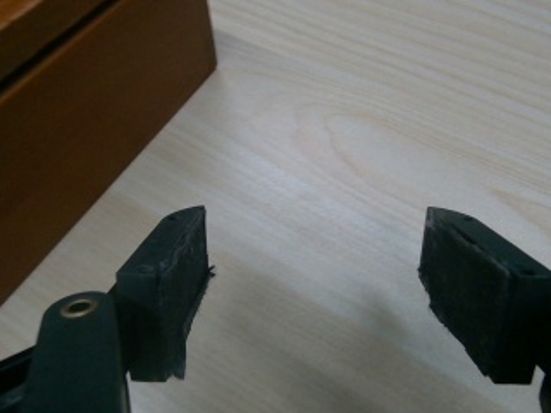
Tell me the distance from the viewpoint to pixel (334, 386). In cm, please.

10.7 cm

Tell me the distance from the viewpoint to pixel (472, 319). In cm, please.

7.4 cm

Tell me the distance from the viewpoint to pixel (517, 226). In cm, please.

12.9 cm

